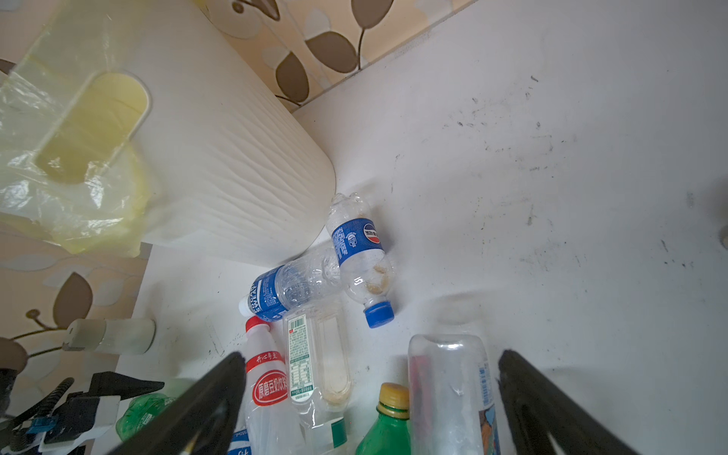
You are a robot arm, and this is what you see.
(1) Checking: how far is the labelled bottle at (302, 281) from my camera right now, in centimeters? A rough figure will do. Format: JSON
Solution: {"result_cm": 31}
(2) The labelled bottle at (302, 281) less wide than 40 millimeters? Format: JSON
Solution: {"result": false}
